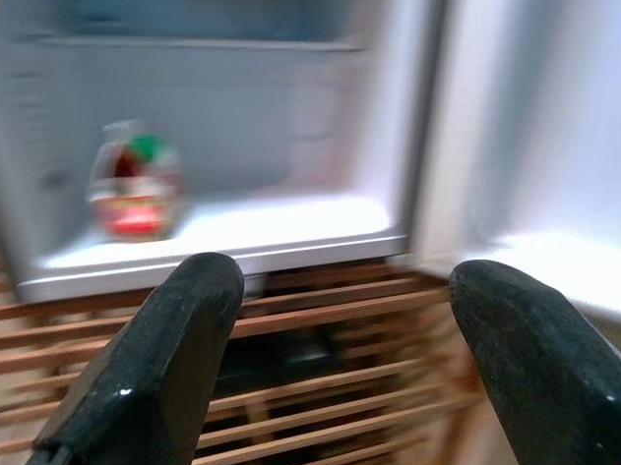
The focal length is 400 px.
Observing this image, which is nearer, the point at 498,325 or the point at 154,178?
the point at 498,325

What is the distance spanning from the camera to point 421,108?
40.3 cm

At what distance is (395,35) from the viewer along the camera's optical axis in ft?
1.407

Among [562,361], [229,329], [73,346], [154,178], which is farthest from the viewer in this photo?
[154,178]

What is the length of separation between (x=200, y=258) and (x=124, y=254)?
323 millimetres

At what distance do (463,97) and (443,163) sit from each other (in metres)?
0.065

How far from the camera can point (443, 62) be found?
359mm

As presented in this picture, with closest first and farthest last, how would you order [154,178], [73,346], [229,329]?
[229,329] < [73,346] < [154,178]

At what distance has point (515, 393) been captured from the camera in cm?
7.4

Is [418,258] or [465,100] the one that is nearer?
[465,100]

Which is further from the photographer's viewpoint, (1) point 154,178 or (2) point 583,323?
(1) point 154,178

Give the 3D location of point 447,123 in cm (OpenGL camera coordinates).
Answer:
(13.2, 10.5, -38.0)

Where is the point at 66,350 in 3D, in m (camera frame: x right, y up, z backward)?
(-0.211, -0.102, -0.341)

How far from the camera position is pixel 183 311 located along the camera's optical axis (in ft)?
0.225

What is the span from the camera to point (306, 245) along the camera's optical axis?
430 millimetres

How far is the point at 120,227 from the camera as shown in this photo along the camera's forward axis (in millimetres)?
390

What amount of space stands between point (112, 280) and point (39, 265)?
64 mm

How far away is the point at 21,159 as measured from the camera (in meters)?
0.350

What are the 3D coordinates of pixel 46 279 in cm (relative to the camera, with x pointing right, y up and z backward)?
(-24.2, -4.3, -36.1)

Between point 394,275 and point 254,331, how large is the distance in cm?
18.7

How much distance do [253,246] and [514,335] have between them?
352mm

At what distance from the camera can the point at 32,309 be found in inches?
14.57

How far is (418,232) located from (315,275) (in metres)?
0.126
